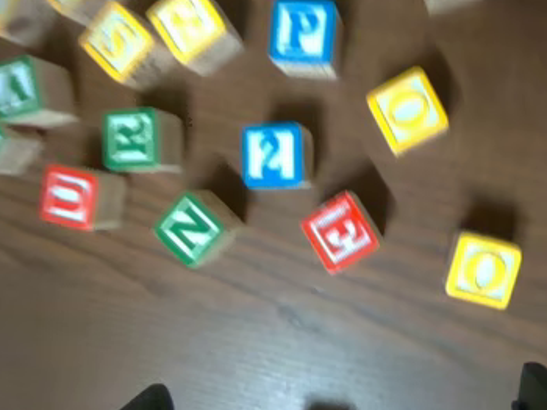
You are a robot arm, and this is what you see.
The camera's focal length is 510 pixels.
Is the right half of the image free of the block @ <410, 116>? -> no
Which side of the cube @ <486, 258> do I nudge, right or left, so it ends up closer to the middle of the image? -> right
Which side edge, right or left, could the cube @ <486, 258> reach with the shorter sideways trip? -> right
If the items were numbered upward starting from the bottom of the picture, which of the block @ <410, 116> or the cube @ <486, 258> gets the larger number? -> the block
